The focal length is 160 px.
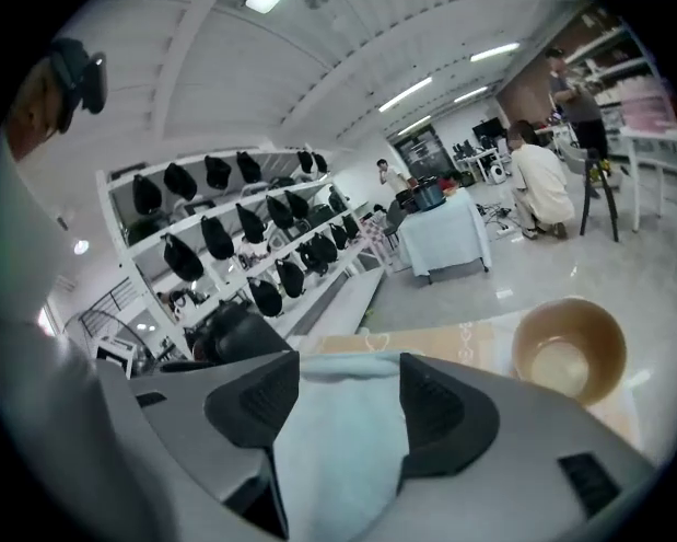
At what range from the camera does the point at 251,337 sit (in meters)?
0.317

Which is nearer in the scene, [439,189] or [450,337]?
[450,337]

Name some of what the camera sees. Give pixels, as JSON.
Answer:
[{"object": "towel", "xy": [342, 453]}]

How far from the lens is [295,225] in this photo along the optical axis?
147.2 centimetres

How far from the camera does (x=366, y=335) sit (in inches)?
13.11

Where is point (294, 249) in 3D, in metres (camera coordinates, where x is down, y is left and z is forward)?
(-0.158, 0.316, 1.162)

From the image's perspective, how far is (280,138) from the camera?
90.64 inches

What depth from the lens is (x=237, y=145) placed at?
1.722 m

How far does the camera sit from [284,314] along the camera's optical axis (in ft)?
3.186

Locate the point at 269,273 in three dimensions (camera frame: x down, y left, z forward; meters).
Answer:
(0.013, 0.435, 0.998)

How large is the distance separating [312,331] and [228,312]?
151.2cm

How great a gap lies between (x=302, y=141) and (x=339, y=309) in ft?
10.686

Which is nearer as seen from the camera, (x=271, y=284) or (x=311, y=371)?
(x=311, y=371)

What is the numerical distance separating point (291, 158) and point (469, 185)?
16.329ft

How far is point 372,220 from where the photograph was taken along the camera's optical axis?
7.569 ft

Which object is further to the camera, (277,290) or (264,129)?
(264,129)

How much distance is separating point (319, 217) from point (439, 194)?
1174mm

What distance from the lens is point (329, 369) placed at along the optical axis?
259 mm
